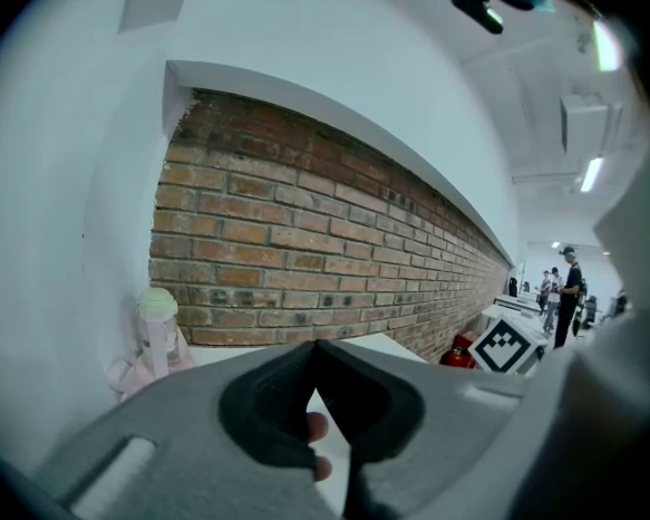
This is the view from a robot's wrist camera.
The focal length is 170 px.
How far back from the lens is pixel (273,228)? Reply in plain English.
About 16.9 inches from the camera.

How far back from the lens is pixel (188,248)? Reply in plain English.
About 13.2 inches from the camera.

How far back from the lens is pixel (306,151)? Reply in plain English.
About 17.3 inches from the camera.

